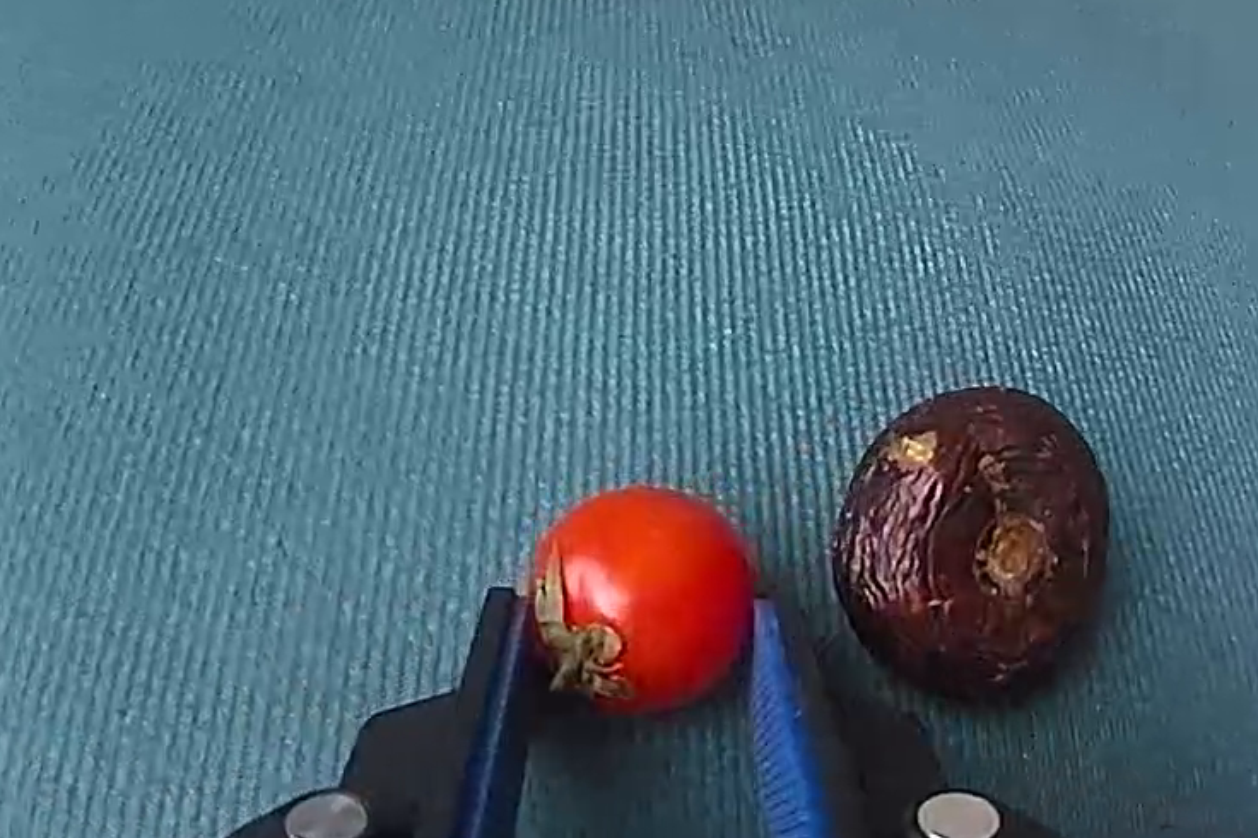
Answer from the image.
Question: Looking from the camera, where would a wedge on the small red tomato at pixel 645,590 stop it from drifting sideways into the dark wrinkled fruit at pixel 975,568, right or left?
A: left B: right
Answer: B

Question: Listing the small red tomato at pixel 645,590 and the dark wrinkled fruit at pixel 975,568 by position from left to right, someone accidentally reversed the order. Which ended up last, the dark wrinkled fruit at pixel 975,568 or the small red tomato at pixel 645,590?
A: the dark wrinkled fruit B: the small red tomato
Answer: B

